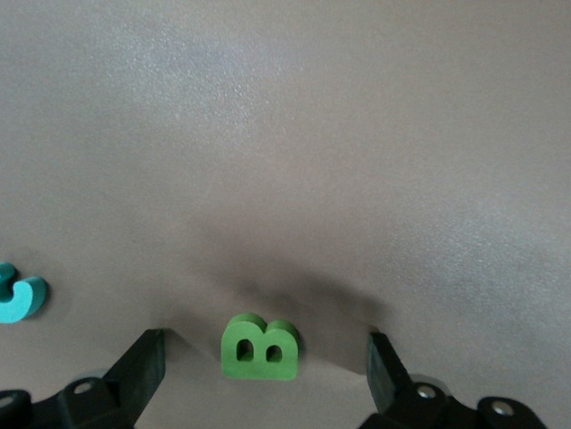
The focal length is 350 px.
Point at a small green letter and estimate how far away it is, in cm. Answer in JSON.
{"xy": [260, 350], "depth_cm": 13.8}
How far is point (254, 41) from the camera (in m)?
0.131
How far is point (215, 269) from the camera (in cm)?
14.3
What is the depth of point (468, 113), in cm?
13.2
